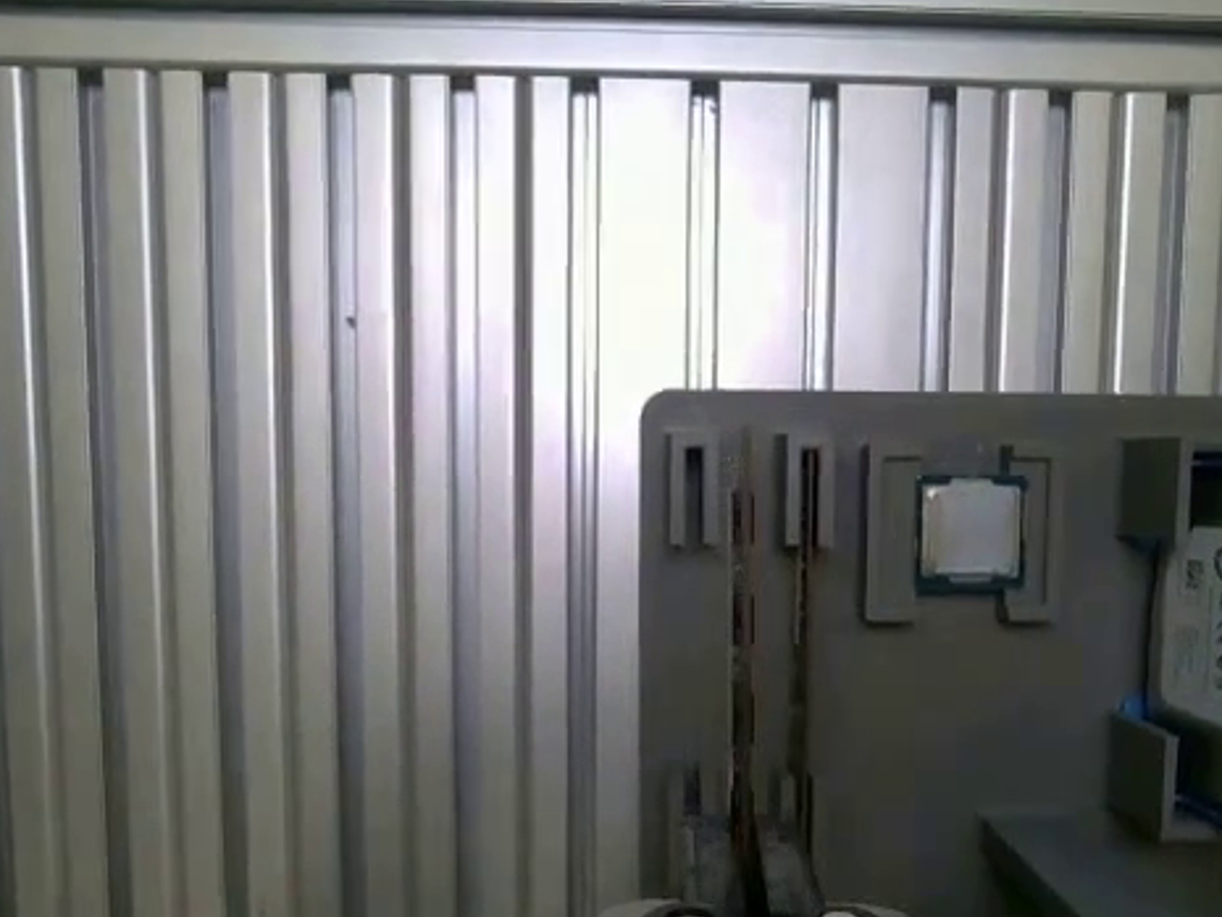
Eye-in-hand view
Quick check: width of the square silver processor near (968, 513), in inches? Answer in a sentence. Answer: To fit around the square silver processor near (968, 513), the fingers should spread 1.3 in.
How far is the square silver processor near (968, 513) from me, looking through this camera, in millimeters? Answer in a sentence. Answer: In this image, the depth of the square silver processor near (968, 513) is roughly 333 mm.
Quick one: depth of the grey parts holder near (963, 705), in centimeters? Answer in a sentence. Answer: Looking through the camera, the grey parts holder near (963, 705) is about 35.0 cm away.
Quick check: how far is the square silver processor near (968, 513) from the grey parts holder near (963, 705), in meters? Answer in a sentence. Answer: The distance separating the square silver processor near (968, 513) and the grey parts holder near (963, 705) is roughly 0.066 m.
